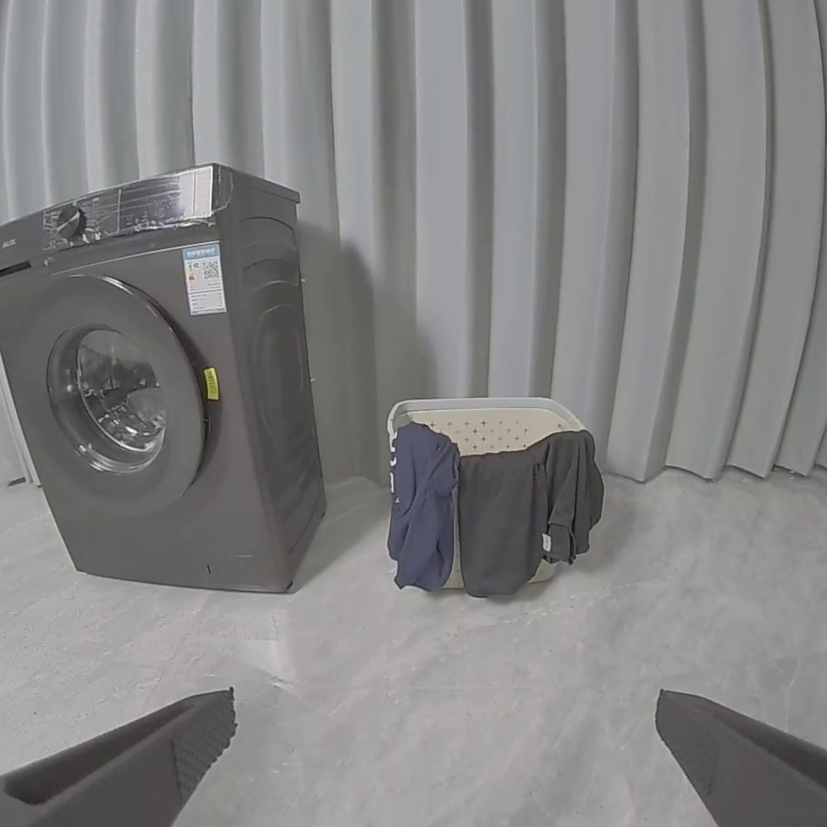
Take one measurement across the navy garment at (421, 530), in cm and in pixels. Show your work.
Actual span ~ 29.2 cm
Opposite edges: (419, 586), (427, 427)
Span in pixels = sqrt((427 - 419)**2 + (586 - 427)**2) = 159 px
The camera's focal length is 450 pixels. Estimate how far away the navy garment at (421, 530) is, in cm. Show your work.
Depth = focal length * actual span / span in pixels = 450 * 29.2 / 159 = 82.6 cm
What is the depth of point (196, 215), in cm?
60.6
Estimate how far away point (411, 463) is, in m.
0.79
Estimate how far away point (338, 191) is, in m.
1.10
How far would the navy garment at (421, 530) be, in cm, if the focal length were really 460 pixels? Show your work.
Depth = focal length * actual span / span in pixels = 460 * 29.2 / 159 = 84.5 cm
